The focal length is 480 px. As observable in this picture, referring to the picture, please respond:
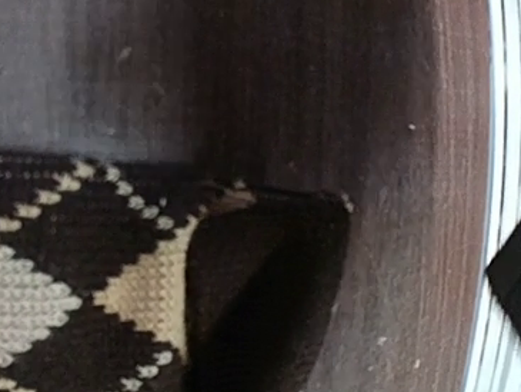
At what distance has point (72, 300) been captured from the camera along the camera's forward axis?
0.063 m

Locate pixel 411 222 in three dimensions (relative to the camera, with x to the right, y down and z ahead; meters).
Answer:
(0.047, 0.008, 0.145)

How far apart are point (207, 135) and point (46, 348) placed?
0.154 ft

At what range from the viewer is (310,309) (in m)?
0.088

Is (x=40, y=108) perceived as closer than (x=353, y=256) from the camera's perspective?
Yes

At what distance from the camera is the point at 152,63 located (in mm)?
78

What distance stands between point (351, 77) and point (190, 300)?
0.069 meters

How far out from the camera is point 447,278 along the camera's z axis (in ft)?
0.558

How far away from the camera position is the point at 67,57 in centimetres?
6.7

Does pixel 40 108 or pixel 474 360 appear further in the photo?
pixel 474 360

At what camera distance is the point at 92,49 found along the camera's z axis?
70mm

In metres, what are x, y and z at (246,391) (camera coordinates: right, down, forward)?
(-0.002, 0.035, 0.082)

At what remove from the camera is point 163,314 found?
0.072 meters

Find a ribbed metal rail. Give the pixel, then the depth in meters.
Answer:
[496,220], 0.204 meters

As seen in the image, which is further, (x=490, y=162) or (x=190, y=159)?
(x=490, y=162)

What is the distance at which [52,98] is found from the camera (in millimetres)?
66

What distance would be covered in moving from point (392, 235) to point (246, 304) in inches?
2.50

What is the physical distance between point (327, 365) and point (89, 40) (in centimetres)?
9.7
